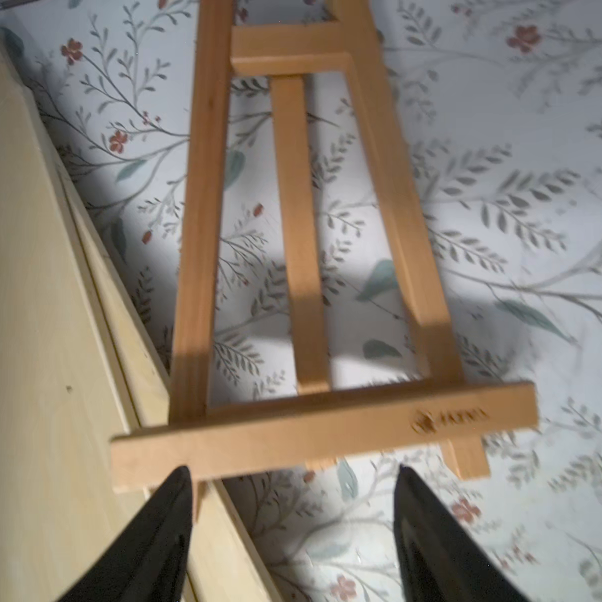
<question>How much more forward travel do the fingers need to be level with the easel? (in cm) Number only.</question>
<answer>4.7</answer>
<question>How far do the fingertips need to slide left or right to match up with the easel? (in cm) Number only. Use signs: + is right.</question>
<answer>+1.1</answer>
